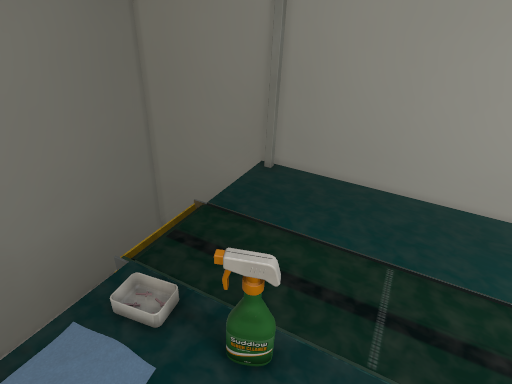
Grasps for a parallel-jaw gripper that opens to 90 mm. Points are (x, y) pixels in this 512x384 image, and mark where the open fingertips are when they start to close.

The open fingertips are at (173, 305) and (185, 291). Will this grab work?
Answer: No

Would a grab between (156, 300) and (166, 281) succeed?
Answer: Yes

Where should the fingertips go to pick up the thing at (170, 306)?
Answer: [[100, 319], [146, 302]]

